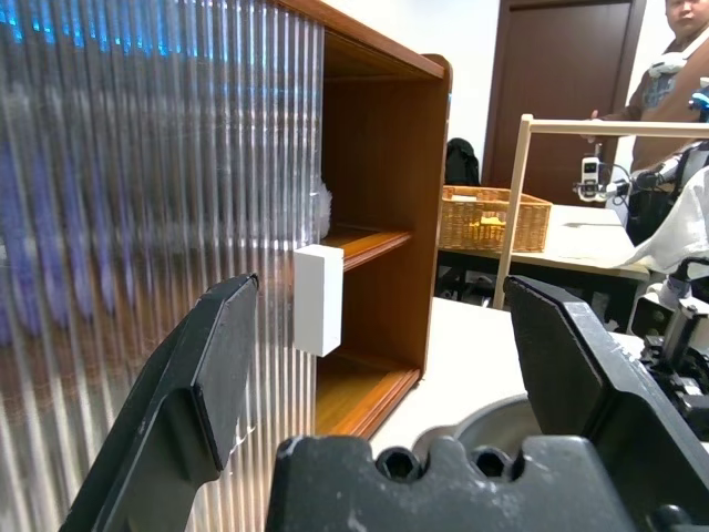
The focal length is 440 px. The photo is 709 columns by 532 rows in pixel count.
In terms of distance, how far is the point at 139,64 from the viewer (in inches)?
6.28

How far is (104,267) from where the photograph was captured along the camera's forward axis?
0.525ft

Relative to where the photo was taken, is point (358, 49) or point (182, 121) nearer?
point (182, 121)

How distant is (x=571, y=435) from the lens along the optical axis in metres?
0.078

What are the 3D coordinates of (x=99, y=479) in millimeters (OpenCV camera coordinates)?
(-35, 29, 59)

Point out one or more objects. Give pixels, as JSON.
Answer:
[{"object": "person", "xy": [677, 68]}]

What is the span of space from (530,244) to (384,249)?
81.7 cm

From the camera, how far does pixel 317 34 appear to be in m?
0.252

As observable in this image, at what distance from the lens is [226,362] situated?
3.37 inches

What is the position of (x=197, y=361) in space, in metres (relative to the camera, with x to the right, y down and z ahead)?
(-0.026, 0.016, 0.073)

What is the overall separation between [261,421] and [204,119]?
0.177 m

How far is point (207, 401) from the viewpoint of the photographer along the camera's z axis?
74 millimetres

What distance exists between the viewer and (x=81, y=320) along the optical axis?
0.508ft

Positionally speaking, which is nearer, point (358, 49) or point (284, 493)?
point (284, 493)

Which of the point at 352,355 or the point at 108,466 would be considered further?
the point at 352,355

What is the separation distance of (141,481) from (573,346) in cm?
7.5

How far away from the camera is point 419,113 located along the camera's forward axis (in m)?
0.449

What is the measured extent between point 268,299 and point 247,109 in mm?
105
